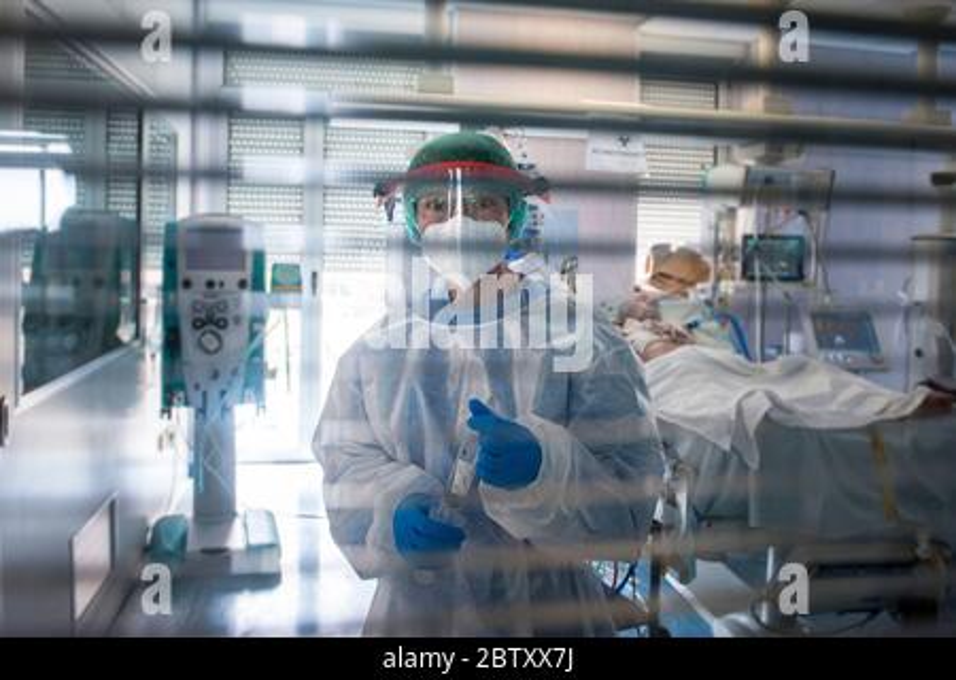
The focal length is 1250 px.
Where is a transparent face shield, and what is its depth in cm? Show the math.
Pixel: (462, 198)
Endpoints: (406, 200), (521, 198)
Size in pixels = √((521 - 406)² + (200 - 198)²) = 115 px
True size ≈ 20.0 cm
Depth = focal length × true size / size in pixels = 1250 × 20.0 / 115 = 217.4 cm
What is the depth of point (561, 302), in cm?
219.6
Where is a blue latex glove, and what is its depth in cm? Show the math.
Pixel: (504, 449)
Endpoints: (472, 400), (527, 483)
Size in pixels = √((527 - 472)² + (483 - 400)²) = 100 px
True size ≈ 16.0 cm
Depth = focal length × true size / size in pixels = 1250 × 16.0 / 100 = 200.0 cm
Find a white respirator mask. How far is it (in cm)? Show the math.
Pixel: (464, 249)
Endpoints: (423, 253), (506, 243)
Size in pixels = √((506 - 423)² + (253 - 243)²) = 84 px
True size ≈ 14.6 cm
Depth = focal length × true size / size in pixels = 1250 × 14.6 / 84 = 217.3 cm
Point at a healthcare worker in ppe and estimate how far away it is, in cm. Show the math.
Pixel: (493, 413)
Endpoints: (447, 137), (506, 634)
Size in pixels = √((506 - 447)² + (634 - 137)²) = 500 px
True size ≈ 86.6 cm
Depth = focal length × true size / size in pixels = 1250 × 86.6 / 500 = 216.5 cm
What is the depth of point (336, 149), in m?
2.443
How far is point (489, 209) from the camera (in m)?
2.177
